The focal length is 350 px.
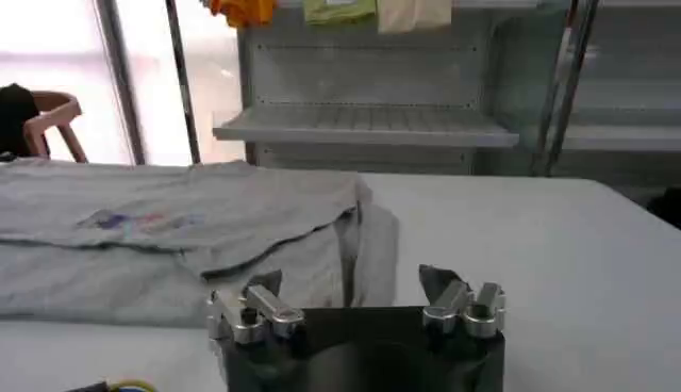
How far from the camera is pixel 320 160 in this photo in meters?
1.191

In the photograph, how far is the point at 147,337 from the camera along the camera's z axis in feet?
0.858

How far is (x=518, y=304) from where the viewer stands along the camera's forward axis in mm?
333

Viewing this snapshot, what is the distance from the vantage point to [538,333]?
296mm
